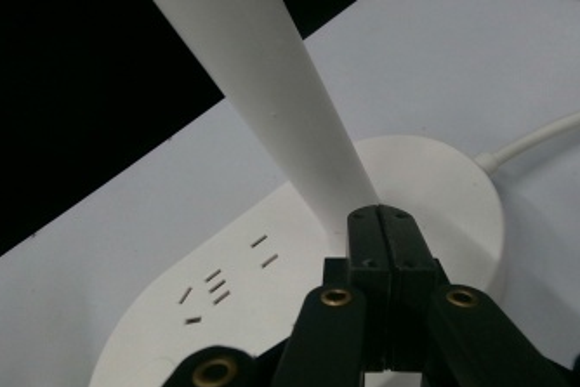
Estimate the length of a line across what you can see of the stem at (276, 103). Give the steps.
Real span ≈ 2.1 cm
Edges: (248, 124), (317, 74)
Span in pixels = √((317 − 248)² + (124 − 74)²) = 85 px
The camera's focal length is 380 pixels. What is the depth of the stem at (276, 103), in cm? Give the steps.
Depth = focal length × real span ÷ span in pixels = 380 × 2.1 ÷ 85 = 9.4 cm
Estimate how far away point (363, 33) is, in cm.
29.6
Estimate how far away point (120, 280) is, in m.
0.229
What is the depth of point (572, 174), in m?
0.164
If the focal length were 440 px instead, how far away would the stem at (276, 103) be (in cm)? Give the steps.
Depth = focal length × real span ÷ span in pixels = 440 × 2.1 ÷ 85 = 10.9 cm
